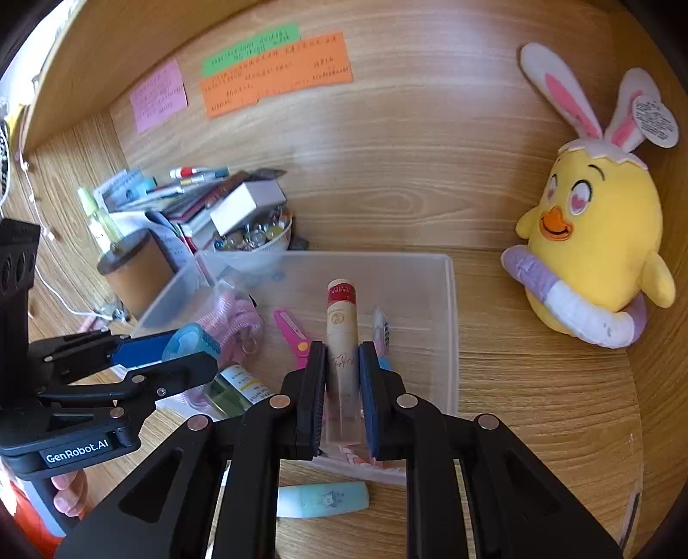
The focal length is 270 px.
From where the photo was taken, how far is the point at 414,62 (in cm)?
18.9

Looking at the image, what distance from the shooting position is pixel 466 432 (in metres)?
0.065

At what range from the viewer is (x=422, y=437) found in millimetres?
62

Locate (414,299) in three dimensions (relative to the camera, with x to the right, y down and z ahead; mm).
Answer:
(67, 13, 230)

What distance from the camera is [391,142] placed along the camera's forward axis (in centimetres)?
26.0

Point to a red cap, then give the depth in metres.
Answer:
[342, 293], 0.138 metres

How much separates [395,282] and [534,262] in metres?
0.120

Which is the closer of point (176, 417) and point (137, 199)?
point (176, 417)

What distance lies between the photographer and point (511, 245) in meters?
0.289

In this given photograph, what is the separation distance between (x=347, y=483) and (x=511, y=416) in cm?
13.3

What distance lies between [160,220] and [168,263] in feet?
0.284

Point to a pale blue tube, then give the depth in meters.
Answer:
[323,499], 0.130 meters

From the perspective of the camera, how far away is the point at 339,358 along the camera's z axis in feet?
0.376

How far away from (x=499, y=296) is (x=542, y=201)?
0.361ft

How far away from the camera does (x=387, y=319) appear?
9.75 inches

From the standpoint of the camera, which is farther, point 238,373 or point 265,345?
point 265,345

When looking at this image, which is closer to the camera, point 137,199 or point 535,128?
point 535,128

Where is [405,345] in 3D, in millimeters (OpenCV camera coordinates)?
(59, 53, 227)

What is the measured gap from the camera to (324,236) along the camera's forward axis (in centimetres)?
36.9
